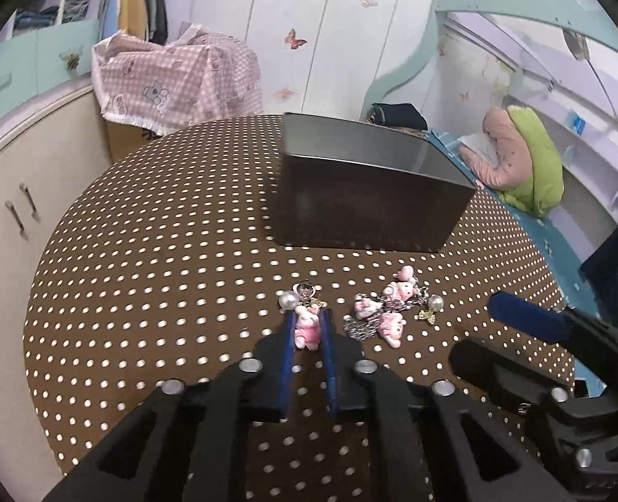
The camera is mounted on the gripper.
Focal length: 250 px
[INFO] more distant of the spot at pixel [156, 340] / the spot at pixel [140, 202]: the spot at pixel [140, 202]
[INFO] range the spot at pixel [156, 340] to the spot at pixel [259, 97]: 54.7 in
[INFO] the spot at pixel [331, 120] camera range: 8.0 in
[INFO] the spot at pixel [444, 106] camera distance: 55.5 in
[INFO] lens-to-spot at pixel [298, 47] distance: 44.3 in
